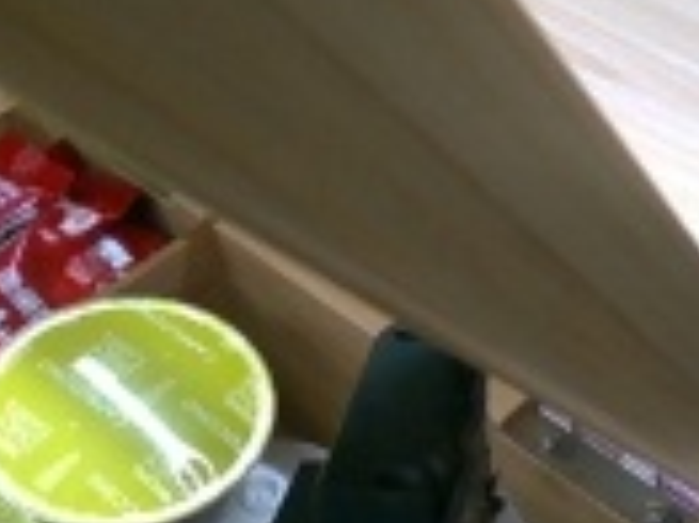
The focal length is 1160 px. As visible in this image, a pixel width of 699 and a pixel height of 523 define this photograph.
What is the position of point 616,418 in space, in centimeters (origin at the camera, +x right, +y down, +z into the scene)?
(1.9, 1.1, 8.0)

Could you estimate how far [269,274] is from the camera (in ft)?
0.799

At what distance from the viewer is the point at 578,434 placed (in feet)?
0.666

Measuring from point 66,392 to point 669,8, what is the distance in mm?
295

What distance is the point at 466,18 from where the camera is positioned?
5.6 cm

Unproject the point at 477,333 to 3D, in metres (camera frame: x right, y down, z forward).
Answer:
(0.008, 0.004, 0.067)

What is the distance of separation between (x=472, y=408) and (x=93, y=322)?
158 mm

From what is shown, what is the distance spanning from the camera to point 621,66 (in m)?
0.403

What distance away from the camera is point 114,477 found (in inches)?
8.23

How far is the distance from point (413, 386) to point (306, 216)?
0.108 feet

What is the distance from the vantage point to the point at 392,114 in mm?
55

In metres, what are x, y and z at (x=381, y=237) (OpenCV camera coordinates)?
(0.002, -0.001, 0.059)

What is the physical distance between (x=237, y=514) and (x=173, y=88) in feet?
0.578

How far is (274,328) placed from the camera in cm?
25.1

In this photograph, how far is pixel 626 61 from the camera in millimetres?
407

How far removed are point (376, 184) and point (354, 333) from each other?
171 millimetres

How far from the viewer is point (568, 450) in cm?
20.1
